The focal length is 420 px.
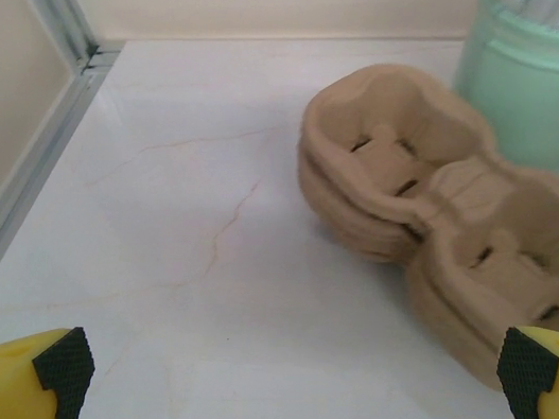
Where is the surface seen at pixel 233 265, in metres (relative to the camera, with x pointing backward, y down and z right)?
(-0.330, 0.044, -0.036)

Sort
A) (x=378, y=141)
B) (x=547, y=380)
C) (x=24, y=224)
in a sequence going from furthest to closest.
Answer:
(x=24, y=224)
(x=378, y=141)
(x=547, y=380)

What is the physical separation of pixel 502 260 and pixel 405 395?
10.4 cm

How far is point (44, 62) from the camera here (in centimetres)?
51.0

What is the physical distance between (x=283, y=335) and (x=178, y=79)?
319 millimetres

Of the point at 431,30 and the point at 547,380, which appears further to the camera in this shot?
the point at 431,30

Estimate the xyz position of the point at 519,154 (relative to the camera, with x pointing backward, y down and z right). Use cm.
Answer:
(-29.1, -3.9, 17.0)

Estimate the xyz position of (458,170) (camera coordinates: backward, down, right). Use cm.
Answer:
(-23.7, -2.3, 10.3)

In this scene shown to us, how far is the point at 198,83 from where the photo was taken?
464 mm

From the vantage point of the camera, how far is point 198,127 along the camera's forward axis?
42.3cm

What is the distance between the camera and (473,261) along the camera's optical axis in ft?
0.820

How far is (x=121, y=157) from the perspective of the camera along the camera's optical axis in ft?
1.338

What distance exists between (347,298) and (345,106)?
0.137m

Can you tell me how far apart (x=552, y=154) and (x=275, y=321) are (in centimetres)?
23.0

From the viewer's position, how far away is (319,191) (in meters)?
0.262

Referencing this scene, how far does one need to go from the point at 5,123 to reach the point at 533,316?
1.723ft

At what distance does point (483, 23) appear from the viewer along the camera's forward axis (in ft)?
0.823

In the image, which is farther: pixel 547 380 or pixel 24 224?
pixel 24 224

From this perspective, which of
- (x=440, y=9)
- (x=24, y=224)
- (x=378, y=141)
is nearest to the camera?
(x=378, y=141)

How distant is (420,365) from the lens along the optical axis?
0.903 ft

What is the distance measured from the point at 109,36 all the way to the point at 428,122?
462 millimetres

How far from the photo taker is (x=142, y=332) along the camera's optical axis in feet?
1.001
